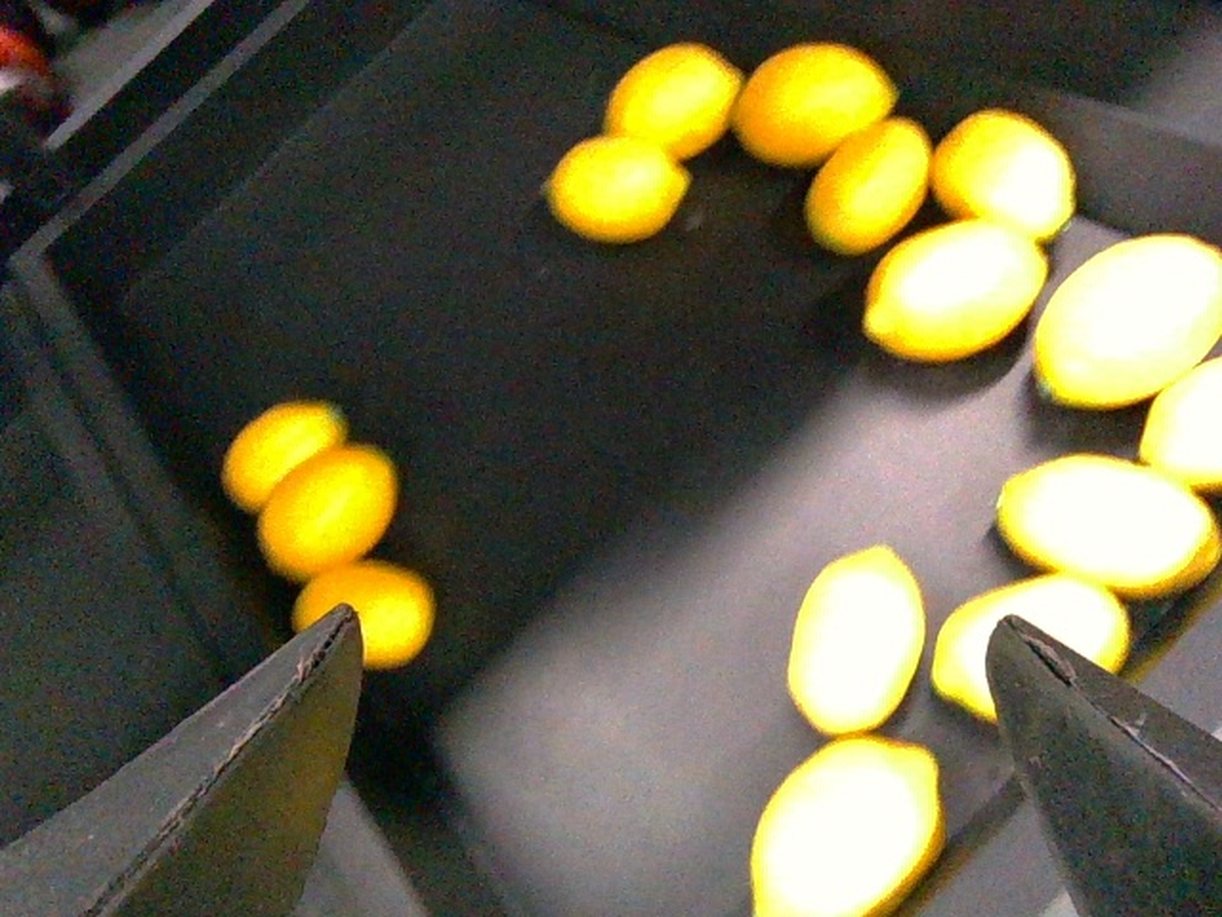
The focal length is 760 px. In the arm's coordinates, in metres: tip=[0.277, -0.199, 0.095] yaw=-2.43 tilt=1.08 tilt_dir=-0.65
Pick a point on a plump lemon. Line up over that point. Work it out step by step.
Plump lemon: at (812, 94)
Where the gripper would land: (848, 809)
Offset right in the image ≈ 0.035 m, ignoring height (the point only appears left of the landing spot because of the viewpoint)
Offset up in the image ≈ 0.376 m
Image right, in the arm's axes = (cos(yaw), sin(yaw)) = (cos(-2.43), sin(-2.43)) = (-0.757, -0.653)
Image up, in the arm's axes = (-sin(yaw), cos(yaw)) = (0.653, -0.757)
Move = offset right × image right + offset up × image up = 0.035 × (-0.757, -0.653) + 0.376 × (0.653, -0.757) = (0.219, -0.307) m
Goal = tip + move = (0.277, -0.199) + (0.219, -0.307) = (0.496, -0.506) m
Distance to move = √(0.219² + (-0.307)²) = 0.377 m
Lined up before moving (within 0.02 m)? 0.377 ≥ 0.02, so no
